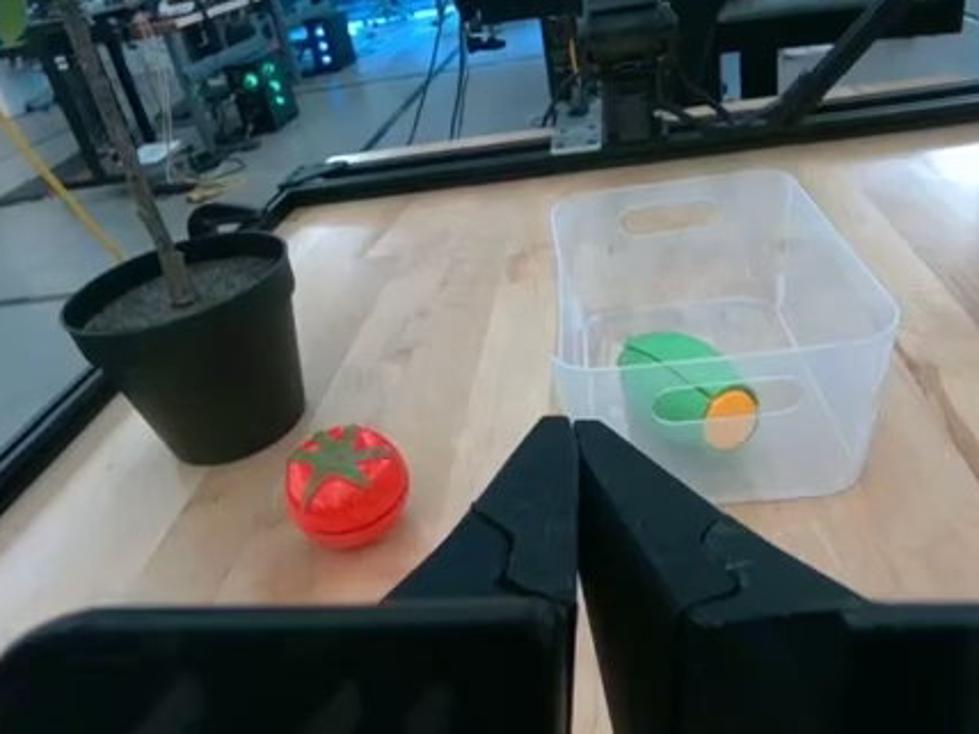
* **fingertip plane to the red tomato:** 0.19 m
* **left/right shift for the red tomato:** left 0.08 m
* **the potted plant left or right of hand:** left
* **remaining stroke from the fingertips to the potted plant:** 0.23 m
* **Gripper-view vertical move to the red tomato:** down
